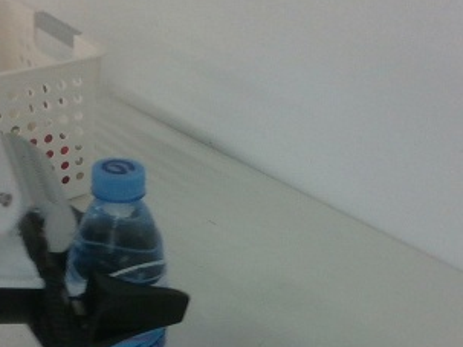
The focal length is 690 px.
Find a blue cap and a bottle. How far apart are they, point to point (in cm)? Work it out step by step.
Blue cap: pixel (116, 173), depth ≈ 39.4 cm
Bottle: pixel (116, 246), depth ≈ 40.5 cm
Difference across the image ≈ 4.1 cm
Depth difference = 40.5 - 39.4 = 1.1 cm
Total distance = sqrt(difference across the image^2 + depth difference^2) = sqrt(4.1^2 + 1.1^2) = 4.2 cm
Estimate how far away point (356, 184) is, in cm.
69.9
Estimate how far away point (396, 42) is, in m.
0.605
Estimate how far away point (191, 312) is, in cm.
57.2
